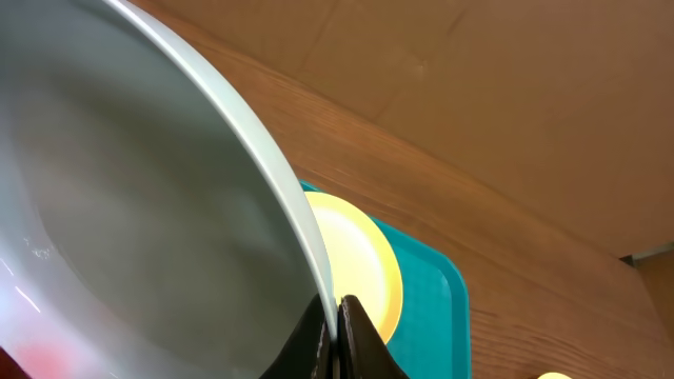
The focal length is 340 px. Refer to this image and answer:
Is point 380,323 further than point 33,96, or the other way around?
point 380,323

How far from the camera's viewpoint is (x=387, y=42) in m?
0.471

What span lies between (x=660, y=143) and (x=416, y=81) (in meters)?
0.398

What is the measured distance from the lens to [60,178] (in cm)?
12.7

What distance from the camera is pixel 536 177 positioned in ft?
2.014

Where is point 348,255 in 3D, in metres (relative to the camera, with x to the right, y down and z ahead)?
(0.016, 0.077, 0.391)

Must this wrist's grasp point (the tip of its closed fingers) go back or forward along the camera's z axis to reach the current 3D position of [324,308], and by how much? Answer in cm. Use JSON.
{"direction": "back", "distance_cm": 2.0}

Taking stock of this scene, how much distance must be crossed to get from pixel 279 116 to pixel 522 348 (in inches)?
18.24

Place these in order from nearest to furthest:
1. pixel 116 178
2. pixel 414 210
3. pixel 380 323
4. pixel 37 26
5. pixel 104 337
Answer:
1. pixel 37 26
2. pixel 116 178
3. pixel 104 337
4. pixel 380 323
5. pixel 414 210

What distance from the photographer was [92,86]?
0.338ft

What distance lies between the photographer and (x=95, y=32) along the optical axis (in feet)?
0.299

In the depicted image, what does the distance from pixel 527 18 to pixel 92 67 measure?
48.4cm

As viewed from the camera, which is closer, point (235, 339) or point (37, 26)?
point (37, 26)

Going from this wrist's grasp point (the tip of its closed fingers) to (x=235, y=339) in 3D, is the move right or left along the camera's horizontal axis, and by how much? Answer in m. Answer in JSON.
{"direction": "left", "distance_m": 0.036}

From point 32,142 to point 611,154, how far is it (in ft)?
2.332

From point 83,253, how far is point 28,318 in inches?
1.63

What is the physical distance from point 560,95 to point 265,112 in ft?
1.390

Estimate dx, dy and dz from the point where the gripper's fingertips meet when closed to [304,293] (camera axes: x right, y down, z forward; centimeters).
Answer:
(-0.8, -0.4, 0.7)

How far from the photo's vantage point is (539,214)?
0.683 m

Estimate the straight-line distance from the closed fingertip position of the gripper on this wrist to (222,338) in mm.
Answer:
58

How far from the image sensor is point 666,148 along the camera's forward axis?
1.752 ft

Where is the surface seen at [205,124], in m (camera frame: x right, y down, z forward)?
(-0.035, -0.017, 0.093)

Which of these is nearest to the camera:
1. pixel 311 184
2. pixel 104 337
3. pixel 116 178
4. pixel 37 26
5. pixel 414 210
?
pixel 37 26

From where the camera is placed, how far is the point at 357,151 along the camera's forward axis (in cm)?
51.4

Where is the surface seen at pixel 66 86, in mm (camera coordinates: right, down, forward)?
(-84, -32, 106)

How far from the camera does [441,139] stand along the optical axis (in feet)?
1.903
